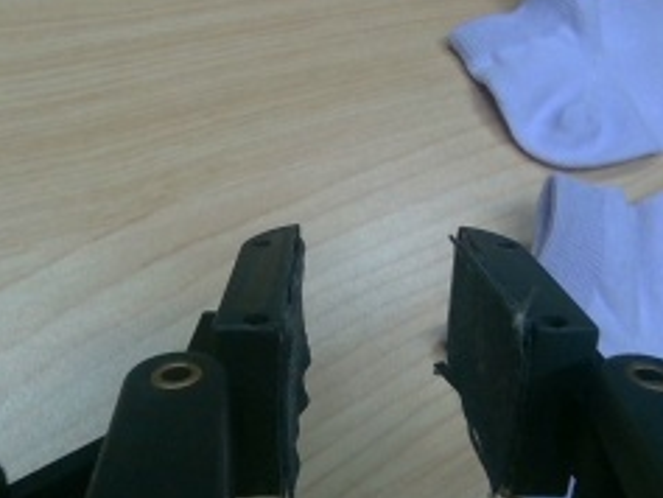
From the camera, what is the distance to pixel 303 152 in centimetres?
18.1

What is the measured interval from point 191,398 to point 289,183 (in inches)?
4.39

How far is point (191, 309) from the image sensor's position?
148mm

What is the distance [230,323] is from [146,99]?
0.125 m

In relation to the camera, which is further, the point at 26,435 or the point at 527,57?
the point at 527,57

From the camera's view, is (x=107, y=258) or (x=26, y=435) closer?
(x=26, y=435)

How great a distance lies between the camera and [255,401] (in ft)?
0.258

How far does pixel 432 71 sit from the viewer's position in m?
0.211

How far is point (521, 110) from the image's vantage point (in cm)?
20.5

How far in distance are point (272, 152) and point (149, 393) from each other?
0.389 feet

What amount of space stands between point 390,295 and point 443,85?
0.086m

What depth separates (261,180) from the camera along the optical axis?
17.3 cm

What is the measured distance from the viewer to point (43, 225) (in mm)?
153

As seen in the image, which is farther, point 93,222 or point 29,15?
point 29,15

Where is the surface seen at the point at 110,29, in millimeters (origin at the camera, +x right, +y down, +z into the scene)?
(-71, -71, 195)

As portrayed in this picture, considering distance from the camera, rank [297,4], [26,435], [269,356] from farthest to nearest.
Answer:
[297,4] > [26,435] > [269,356]

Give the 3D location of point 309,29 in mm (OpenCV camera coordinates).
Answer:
(-8, -76, 211)

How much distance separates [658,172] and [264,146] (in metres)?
0.131

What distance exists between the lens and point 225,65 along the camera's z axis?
0.194 meters

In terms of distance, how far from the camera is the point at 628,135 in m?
0.210

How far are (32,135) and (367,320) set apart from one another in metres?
0.106

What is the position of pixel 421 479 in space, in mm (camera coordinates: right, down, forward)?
(20, 52, 136)

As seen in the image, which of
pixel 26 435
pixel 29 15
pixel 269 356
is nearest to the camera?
pixel 269 356
